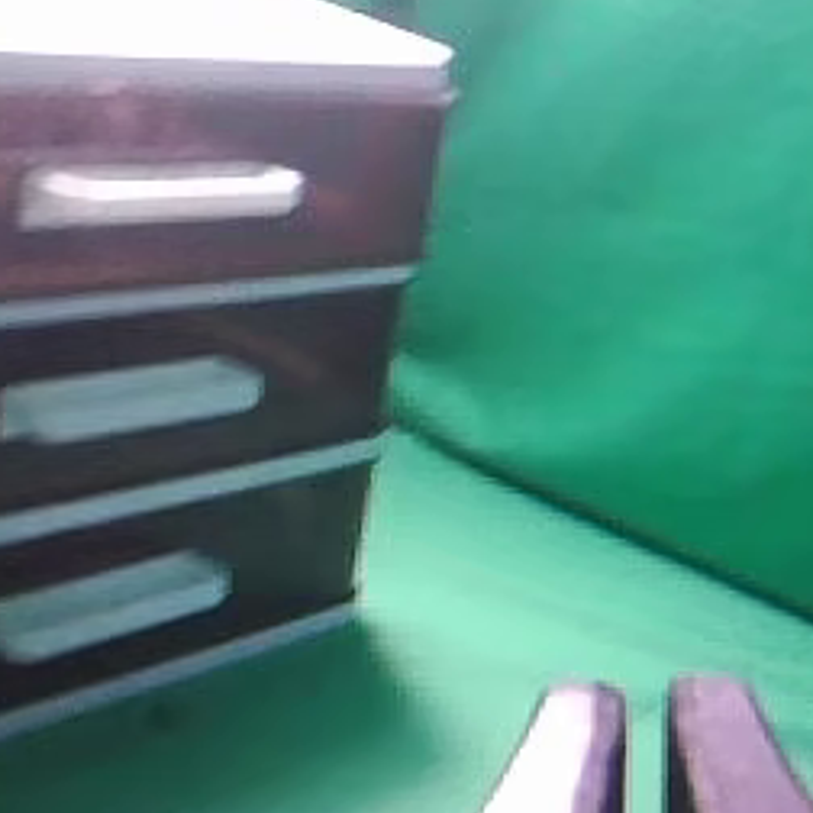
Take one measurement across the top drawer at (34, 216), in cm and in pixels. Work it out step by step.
True size: about 7.5 cm
Opposite edges: (33, 297), (38, 91)
Size in the image = sqrt((38 - 33)^2 + (297 - 91)^2) = 206 px
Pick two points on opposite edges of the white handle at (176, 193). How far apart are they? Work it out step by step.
True size: about 10.9 cm
Opposite edges: (20, 197), (304, 191)
Size in the image = sqrt((304 - 20)^2 + (197 - 191)^2) = 284 px
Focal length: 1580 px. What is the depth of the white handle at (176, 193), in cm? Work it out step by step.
Depth = focal length * true size / size in the image = 1580 * 10.9 / 284 = 60.6 cm
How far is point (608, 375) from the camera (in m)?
0.931
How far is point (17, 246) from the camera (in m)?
0.572
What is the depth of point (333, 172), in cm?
67.3
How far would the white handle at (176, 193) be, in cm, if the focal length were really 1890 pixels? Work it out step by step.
Depth = focal length * true size / size in the image = 1890 * 10.9 / 284 = 72.5 cm
